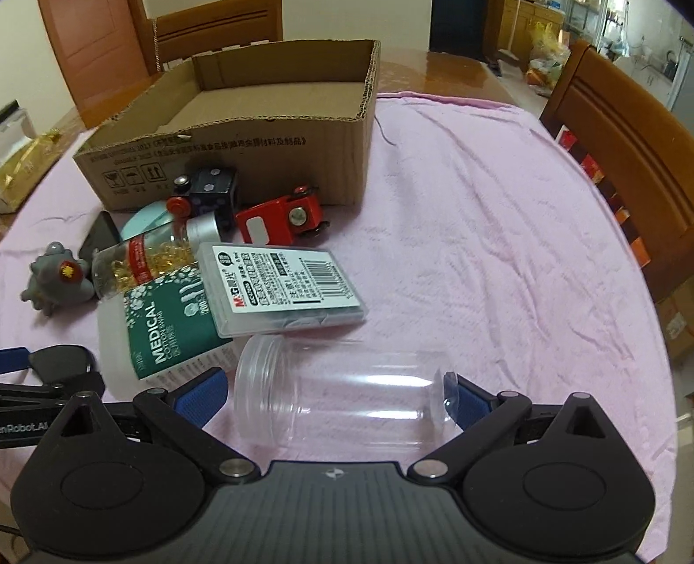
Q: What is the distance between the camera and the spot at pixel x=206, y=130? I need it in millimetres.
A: 189
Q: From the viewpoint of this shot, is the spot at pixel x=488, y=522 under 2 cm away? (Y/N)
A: N.
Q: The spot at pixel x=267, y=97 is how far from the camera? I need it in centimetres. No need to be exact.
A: 35
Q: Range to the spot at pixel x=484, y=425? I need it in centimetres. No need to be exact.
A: 7
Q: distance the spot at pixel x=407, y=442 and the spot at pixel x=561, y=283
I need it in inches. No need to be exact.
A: 6
